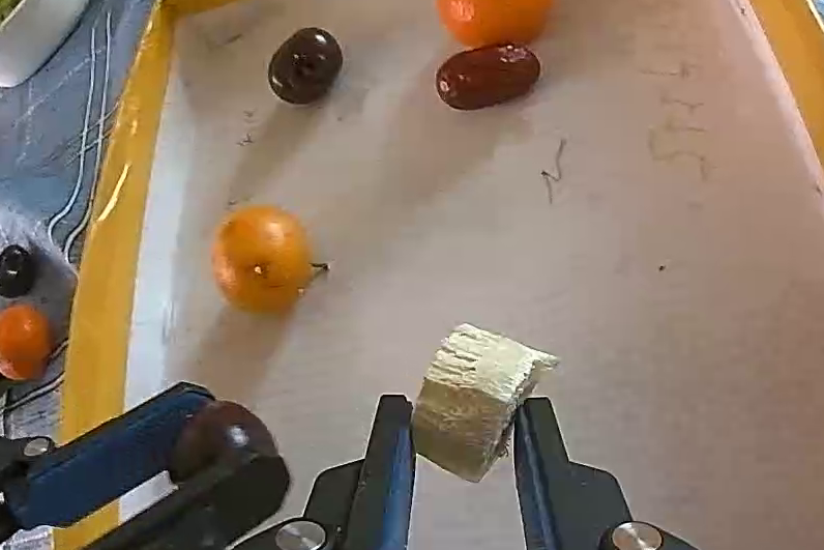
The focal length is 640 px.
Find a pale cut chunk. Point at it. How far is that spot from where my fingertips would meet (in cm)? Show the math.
Where the fingertips would meet: pixel (461, 425), depth ≈ 12.9 cm
Pale cut chunk: pixel (479, 374), depth ≈ 11.2 cm
Forward = object depth − fingertip depth = 11.2 − 12.9 = -1.7 cm
Right of the fingertips ≈ 0.3 cm
Down from the fingertips ≈ -1.4 cm
Distance = √(forward² + right² + down²) = √((-1.7)² + 0.3² + (-1.4)²) = 2.2 cm
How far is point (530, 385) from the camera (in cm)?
11.8
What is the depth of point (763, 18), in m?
0.158
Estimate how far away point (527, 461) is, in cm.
10.2
